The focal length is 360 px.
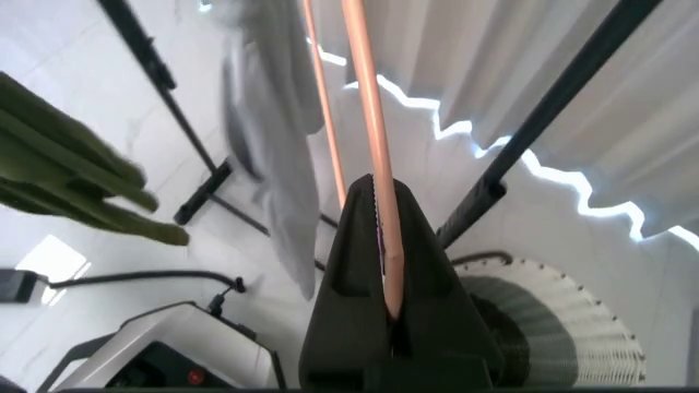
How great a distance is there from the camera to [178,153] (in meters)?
1.299

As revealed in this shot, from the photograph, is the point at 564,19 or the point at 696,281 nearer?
the point at 564,19

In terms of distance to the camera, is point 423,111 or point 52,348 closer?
point 52,348

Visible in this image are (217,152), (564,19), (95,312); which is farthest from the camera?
(217,152)

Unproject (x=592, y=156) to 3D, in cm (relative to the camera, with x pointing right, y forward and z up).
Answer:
(85.0, 121.0, 13.5)

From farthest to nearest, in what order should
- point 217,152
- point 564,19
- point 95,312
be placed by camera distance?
point 217,152 → point 95,312 → point 564,19

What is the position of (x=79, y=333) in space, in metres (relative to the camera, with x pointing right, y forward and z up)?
(-0.792, 1.024, -0.408)

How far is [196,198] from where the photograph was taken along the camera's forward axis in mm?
1193

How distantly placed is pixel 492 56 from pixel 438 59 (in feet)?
0.654

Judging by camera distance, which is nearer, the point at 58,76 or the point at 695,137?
the point at 695,137

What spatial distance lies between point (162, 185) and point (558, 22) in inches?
51.36

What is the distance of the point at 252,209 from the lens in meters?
1.222

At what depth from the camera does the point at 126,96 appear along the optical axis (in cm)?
138.7

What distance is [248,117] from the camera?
0.291 meters

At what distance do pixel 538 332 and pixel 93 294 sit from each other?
1.300m

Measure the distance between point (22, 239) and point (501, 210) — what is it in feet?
5.361

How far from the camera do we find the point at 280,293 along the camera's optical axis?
1110 mm

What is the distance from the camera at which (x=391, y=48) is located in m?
1.296

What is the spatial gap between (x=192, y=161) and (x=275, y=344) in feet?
2.343

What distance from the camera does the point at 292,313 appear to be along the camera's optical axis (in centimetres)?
108.5

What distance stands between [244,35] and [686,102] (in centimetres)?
114.9

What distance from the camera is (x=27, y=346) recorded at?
1000 millimetres

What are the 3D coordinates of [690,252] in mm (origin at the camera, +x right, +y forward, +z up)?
(1269, 1284, -213)
